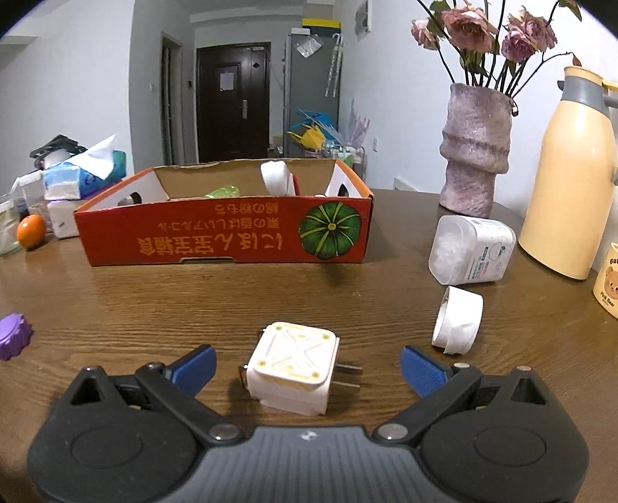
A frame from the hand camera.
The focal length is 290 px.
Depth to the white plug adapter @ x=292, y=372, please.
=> 0.137 m
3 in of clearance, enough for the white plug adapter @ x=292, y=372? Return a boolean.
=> true
